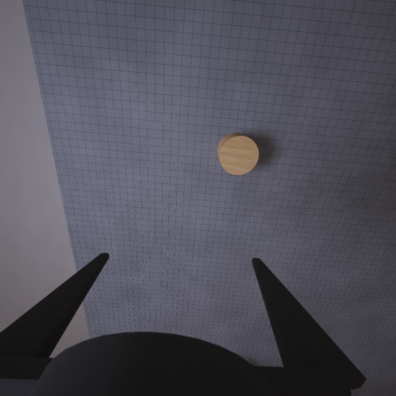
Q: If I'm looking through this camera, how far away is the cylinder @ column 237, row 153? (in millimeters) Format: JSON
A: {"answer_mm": 208}
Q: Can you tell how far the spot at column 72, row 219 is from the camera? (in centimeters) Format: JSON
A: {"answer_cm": 28.3}
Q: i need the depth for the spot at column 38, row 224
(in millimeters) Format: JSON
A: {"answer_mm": 1305}
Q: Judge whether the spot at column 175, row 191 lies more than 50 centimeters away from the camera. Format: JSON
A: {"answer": false}
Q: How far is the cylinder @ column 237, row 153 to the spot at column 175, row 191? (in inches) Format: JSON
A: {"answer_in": 3.8}
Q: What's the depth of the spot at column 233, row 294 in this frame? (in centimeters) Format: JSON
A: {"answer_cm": 33.3}
